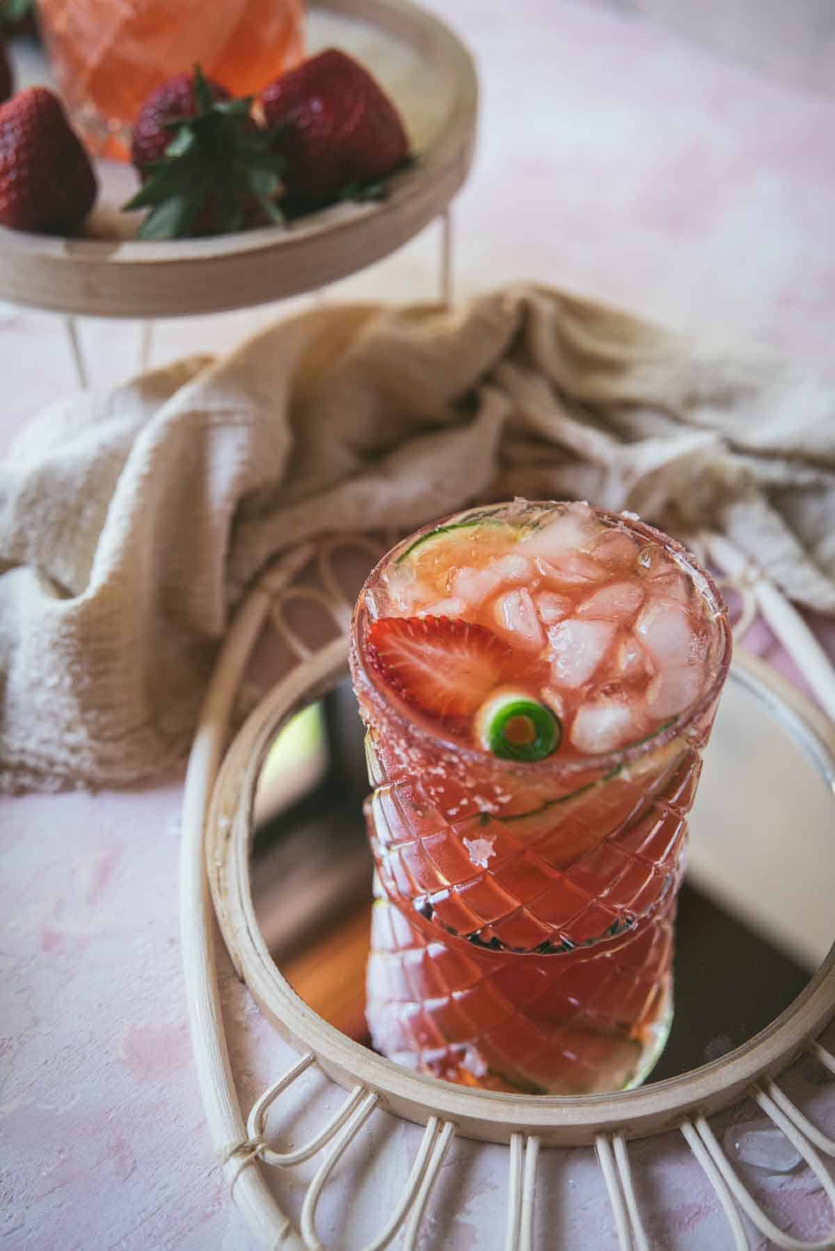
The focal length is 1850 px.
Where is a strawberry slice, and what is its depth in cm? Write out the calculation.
Position in the image: (440, 662)
Edge pixels: (367, 644), (510, 677)
Apparent span = sqrt((510 - 367)**2 + (677 - 644)**2) = 147 px
Actual span ~ 3.3 cm
Distance = focal length * actual span / apparent span = 1850 * 3.3 / 147 = 41.5 cm
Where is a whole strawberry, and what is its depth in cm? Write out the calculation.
Position in the image: (202, 161)
Edge pixels: (169, 79), (229, 232)
Apparent span = sqrt((229 - 169)**2 + (232 - 79)**2) = 164 px
Actual span ~ 4.8 cm
Distance = focal length * actual span / apparent span = 1850 * 4.8 / 164 = 54.1 cm
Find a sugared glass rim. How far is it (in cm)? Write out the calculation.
Position in the image: (550, 762)
Edge pixels: (366, 687), (730, 634)
Apparent span = sqrt((730 - 366)**2 + (687 - 634)**2) = 368 px
Actual span ~ 8.2 cm
Distance = focal length * actual span / apparent span = 1850 * 8.2 / 368 = 41.2 cm
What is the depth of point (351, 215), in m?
0.543
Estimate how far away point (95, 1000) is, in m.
0.462
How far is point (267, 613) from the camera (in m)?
0.558
